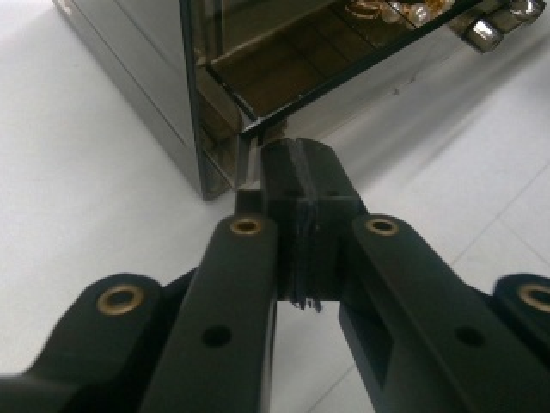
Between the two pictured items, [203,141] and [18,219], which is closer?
[203,141]

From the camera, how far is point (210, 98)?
3.79 inches

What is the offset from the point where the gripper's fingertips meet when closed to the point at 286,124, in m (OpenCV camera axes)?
(0.001, -0.020, 0.003)

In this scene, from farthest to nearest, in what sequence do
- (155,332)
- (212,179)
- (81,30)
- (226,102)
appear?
1. (81,30)
2. (212,179)
3. (226,102)
4. (155,332)

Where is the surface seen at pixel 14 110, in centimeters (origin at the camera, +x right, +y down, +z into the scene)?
(-11.2, -4.1, 15.7)

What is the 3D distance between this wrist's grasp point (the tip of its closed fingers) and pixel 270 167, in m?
0.012

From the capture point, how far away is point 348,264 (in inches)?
3.27

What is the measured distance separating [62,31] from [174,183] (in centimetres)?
10.0

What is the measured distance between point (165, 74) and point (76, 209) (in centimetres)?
7.6

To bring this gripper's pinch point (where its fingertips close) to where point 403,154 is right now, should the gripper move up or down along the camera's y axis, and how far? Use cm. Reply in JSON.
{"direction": "up", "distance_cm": 1.9}

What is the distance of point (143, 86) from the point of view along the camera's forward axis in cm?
12.3

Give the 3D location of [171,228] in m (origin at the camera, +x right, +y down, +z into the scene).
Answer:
(-0.041, 0.008, 0.145)

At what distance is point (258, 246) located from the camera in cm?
7.4

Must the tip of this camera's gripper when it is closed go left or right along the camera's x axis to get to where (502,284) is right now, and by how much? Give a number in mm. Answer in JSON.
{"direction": "right", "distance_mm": 37}

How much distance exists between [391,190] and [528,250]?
0.063m

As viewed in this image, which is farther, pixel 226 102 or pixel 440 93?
pixel 440 93

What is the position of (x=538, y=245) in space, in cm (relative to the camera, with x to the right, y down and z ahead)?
(11.4, 1.7, 16.2)

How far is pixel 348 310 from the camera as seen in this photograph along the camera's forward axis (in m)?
0.086

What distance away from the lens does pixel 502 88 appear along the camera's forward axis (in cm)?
19.5

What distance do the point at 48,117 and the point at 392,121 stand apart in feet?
0.507

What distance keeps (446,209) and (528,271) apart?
41mm

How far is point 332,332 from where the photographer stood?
0.137 meters

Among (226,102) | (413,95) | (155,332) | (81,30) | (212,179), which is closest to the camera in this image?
(155,332)

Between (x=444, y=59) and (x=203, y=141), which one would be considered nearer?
(x=203, y=141)

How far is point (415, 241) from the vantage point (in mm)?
76

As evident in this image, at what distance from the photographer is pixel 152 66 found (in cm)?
10.3
